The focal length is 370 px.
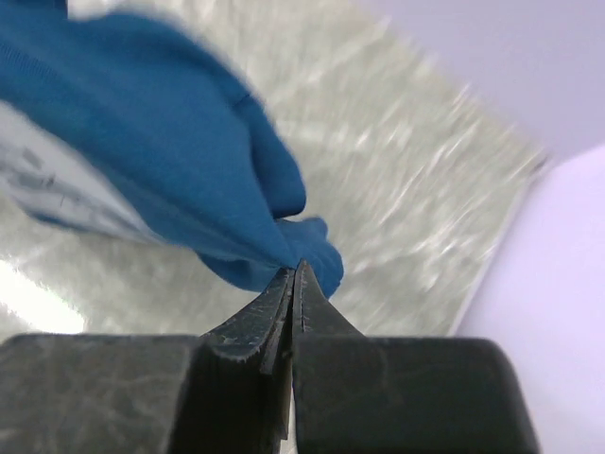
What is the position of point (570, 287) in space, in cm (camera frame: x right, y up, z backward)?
(29.8, -7.1, -42.1)

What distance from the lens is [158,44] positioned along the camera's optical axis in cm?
13.8

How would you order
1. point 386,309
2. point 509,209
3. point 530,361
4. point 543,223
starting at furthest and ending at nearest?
point 509,209 → point 543,223 → point 386,309 → point 530,361

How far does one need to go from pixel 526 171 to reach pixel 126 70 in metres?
0.630

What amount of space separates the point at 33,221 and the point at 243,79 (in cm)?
31.2

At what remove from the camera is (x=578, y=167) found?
55.2 centimetres

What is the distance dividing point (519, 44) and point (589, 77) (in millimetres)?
97

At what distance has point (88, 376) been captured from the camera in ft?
0.105

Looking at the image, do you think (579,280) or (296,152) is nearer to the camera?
(579,280)

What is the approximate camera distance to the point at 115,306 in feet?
1.382

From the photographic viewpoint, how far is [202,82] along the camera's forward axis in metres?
0.140

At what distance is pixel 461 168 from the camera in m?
0.573

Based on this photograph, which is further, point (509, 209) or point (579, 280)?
point (509, 209)

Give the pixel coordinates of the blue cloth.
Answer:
[190,181]

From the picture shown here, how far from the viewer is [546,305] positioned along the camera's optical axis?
1.419ft

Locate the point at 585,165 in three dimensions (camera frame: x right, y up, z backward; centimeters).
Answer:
(40.6, 8.7, -54.0)

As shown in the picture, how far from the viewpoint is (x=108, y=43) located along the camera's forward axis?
135mm

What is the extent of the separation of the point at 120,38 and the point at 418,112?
50.9cm
